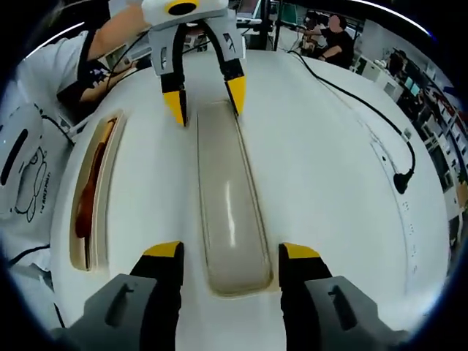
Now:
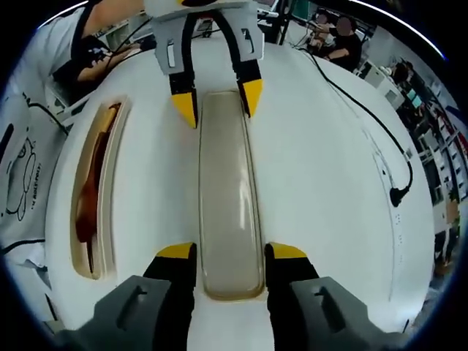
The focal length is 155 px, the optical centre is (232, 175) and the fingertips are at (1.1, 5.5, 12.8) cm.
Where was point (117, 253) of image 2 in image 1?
[110, 248]
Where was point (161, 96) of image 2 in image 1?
[158, 109]
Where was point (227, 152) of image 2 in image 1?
[224, 152]
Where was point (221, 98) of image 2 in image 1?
[216, 106]
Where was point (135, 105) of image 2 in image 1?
[131, 118]
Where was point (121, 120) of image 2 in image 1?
[118, 131]
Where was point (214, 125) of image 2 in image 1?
[209, 128]
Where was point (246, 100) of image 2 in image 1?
[232, 98]
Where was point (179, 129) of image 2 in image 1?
[175, 135]
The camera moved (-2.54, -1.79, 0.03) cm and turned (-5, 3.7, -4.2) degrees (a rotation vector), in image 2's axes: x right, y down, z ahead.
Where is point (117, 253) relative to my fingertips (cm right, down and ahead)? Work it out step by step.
Match in image 1: (110, 248)
Lens distortion: significant, but it mostly cancels in the depth
With the camera's turn undone = (110, 248) rotated by (5, -3.7, 4.2) degrees = (93, 226)
Parallax in y = 226 - 253 = -27 px
Pixels from centre = 226 - 175 = 51 px
Depth = (focal length * move down - pixels from centre * move ahead) / parallax = (155 * (-1.79) - 51 * 0.03) / (-27) = (-277.45 - 1.53) / (-27) = -278.98 / (-27) = 10.3 cm
Right of the camera ≈ -11.1 cm
Down from the camera ≈ 7.6 cm
From the fingertips = (right, down, depth) - fingertips = (-11.1, 7.6, 10.3) - (1.1, 5.5, 12.8) = (-12.2, 2.1, -2.5) cm
Between the fingers? no
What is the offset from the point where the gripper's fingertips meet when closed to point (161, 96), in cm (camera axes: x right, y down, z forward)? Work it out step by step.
Match in image 1: (158, 109)
Lens distortion: too large to triangulate
Estimated depth ≈ 19.5 cm
Right of the camera ≈ -10.7 cm
Down from the camera ≈ -12.0 cm
From the fingertips = (right, down, depth) - fingertips = (-10.7, -12.0, 19.5) - (1.1, 5.5, 12.8) = (-11.8, -17.5, 6.7) cm
Between the fingers? no
